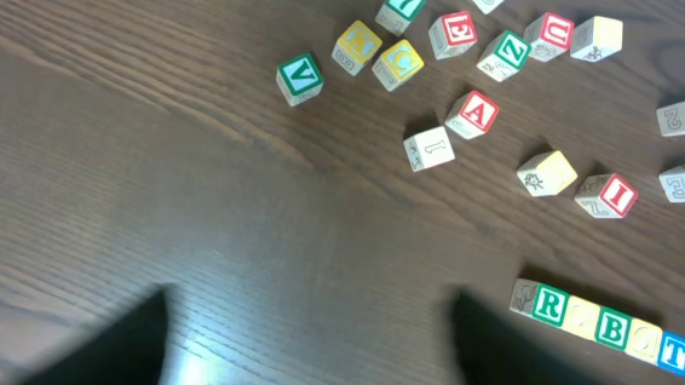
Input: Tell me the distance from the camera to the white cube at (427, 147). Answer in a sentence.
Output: In camera coordinates, the white cube at (427, 147) has a depth of 33.5 centimeters.
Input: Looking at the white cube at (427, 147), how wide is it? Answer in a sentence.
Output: To grasp the white cube at (427, 147), the gripper must open about 3.7 centimeters.
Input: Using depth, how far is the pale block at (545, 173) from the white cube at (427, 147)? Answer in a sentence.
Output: Measured in 3D, the distance from the pale block at (545, 173) to the white cube at (427, 147) is 11.1 centimeters.
